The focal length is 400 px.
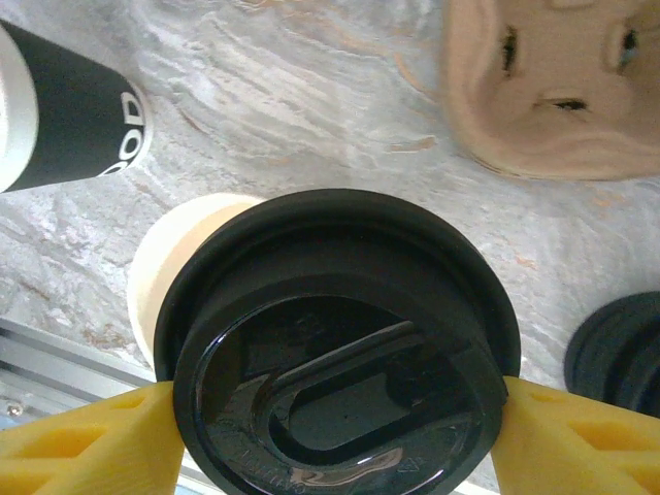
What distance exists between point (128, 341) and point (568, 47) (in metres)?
0.32

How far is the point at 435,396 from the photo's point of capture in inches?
3.20

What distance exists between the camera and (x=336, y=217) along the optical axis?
0.08 meters

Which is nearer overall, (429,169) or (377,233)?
(377,233)

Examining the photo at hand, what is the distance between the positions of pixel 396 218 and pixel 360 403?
3.9cm

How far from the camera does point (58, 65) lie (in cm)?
18.1

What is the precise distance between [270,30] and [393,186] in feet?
0.37

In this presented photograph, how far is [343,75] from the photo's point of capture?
0.23m

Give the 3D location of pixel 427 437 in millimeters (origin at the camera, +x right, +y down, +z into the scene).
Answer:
(21, 41, 86)

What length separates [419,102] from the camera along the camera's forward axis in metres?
0.22

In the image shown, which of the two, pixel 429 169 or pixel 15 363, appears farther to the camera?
pixel 15 363

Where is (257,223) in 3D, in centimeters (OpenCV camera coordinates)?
(-1.5, -0.5, 8.2)

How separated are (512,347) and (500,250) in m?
0.15

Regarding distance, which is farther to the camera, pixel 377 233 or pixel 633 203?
pixel 633 203

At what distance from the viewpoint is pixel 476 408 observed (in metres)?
0.08

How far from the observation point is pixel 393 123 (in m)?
0.23

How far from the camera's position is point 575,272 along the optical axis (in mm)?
220
